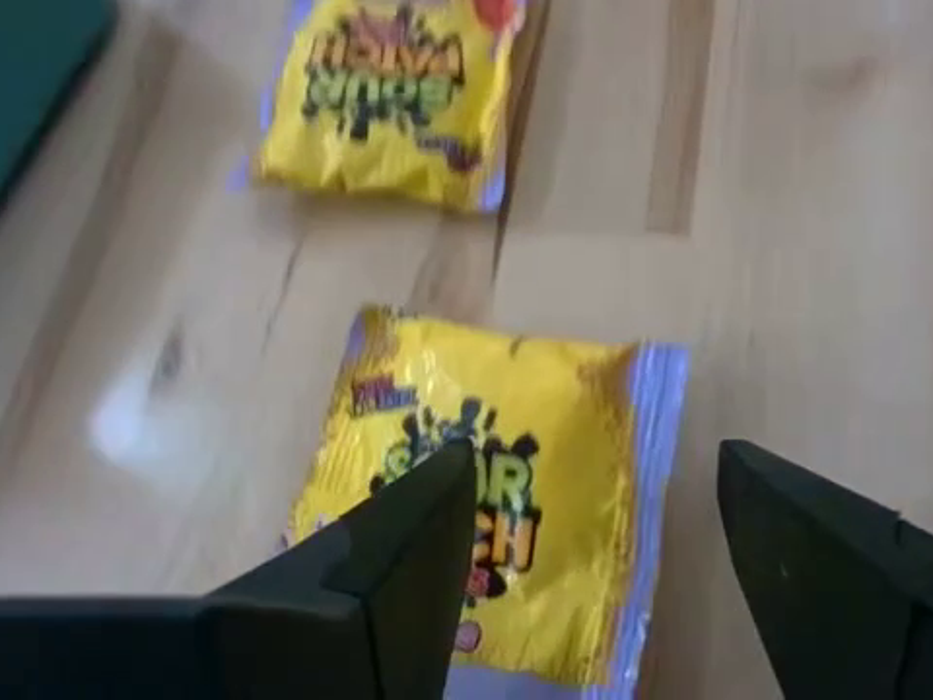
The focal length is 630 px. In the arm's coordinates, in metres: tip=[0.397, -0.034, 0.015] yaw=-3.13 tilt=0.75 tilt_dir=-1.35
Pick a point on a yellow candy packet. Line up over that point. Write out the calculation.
Yellow candy packet: pixel (564, 407)
Spot straight below the gripper: (605, 475)
Error right in the picture ≈ -0.007 m
Error up in the picture ≈ 0.012 m
Picture right, in the arm's axes = (cos(yaw), sin(yaw)) = (cos(-3.13), sin(-3.13)) = (-1.000, -0.012)
Picture up, in the arm's axes = (-sin(yaw), cos(yaw)) = (0.012, -1.000)
Move = error right * picture right + error up * picture up = -0.007 * (-1.000, -0.012) + 0.012 * (0.012, -1.000) = (0.007, -0.012) m
Goal = tip + move = (0.397, -0.034) + (0.007, -0.012) = (0.404, -0.046) m
Length of the move = sqrt(0.007^2 + (-0.012)^2) = 0.014 m
Lined up already (within 0.02 m)? 0.014 < 0.02, so yes
